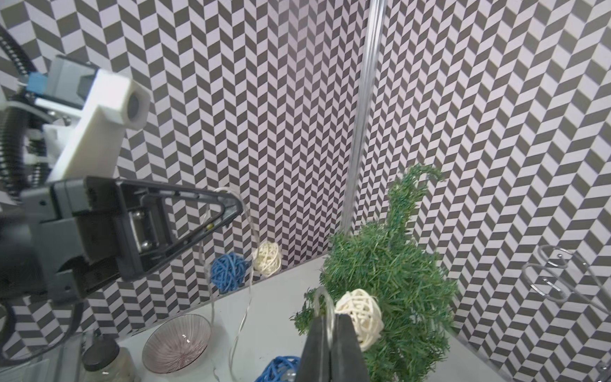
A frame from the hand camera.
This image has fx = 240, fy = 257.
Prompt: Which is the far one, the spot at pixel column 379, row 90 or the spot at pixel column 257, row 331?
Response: the spot at pixel column 379, row 90

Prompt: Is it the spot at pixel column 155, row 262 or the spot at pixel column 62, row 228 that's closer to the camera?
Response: the spot at pixel column 62, row 228

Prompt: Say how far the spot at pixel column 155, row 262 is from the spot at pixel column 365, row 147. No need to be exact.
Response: approximately 69 cm

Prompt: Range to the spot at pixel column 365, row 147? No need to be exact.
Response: approximately 76 cm

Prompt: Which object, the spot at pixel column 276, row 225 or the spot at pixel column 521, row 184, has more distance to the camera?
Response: the spot at pixel column 276, row 225

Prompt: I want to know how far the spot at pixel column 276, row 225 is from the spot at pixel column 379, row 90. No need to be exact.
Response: approximately 48 cm

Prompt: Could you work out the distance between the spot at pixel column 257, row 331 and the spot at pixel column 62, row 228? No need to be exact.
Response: approximately 52 cm

